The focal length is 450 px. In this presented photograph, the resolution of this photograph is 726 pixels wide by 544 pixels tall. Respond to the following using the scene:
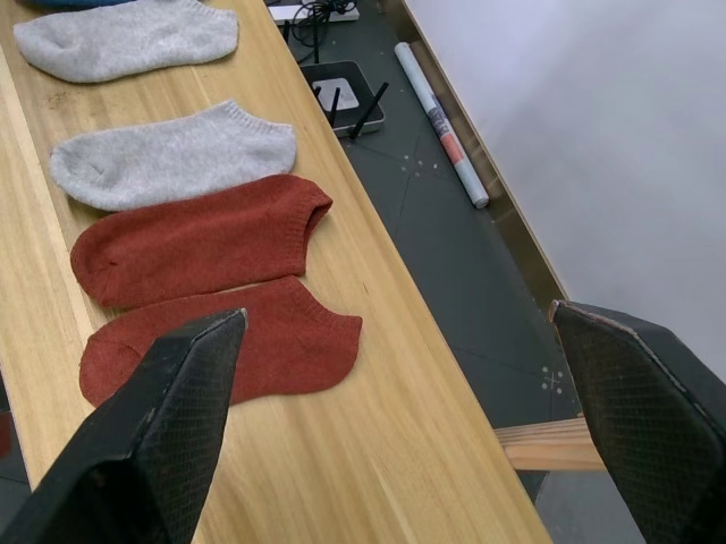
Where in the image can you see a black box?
(346, 100)

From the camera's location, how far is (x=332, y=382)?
1.111 feet

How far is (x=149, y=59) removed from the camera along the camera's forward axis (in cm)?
40.2

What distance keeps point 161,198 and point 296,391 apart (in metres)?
0.186

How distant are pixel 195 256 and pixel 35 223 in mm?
115

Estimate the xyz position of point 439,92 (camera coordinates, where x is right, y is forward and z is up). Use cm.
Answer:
(23.9, 139.1, 55.8)

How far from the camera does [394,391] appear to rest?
0.350m

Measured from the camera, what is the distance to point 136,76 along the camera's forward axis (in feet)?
1.319

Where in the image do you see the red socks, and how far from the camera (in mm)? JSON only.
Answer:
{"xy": [203, 244], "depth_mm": 347}

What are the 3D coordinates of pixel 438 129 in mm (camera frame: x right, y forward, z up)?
(230, 1359, 428)

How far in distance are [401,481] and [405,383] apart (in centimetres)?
7.2

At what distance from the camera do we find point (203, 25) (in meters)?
0.441

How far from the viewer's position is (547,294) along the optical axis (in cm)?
125.6

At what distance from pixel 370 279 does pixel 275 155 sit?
14.5 centimetres

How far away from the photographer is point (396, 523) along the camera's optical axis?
1.026 ft

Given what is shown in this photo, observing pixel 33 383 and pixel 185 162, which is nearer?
pixel 33 383

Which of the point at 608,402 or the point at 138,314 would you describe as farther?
the point at 138,314

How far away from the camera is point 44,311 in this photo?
0.298 metres
